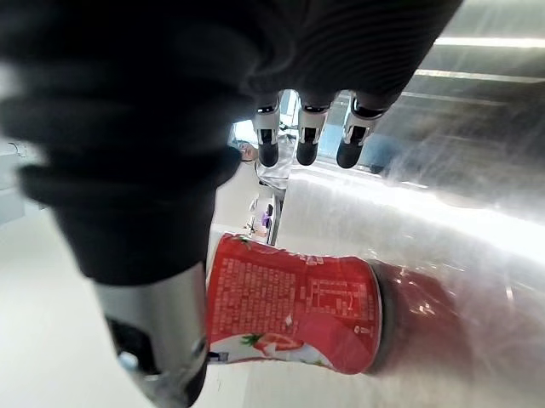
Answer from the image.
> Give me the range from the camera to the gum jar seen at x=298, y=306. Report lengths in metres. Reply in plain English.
The camera is separated from the gum jar seen at x=298, y=306 by 0.127 metres.
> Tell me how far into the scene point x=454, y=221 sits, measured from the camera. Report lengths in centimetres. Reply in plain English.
In camera coordinates, point x=454, y=221 has a depth of 12.5 centimetres.
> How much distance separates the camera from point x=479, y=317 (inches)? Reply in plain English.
From where the picture was taken, point x=479, y=317 is about 3.9 inches away.
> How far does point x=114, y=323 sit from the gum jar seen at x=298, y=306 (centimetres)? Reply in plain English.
A string stretched from the gum jar seen at x=298, y=306 to point x=114, y=323 would measure 8.5 centimetres.
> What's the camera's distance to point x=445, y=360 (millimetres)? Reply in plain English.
The range from the camera to point x=445, y=360 is 109 millimetres.
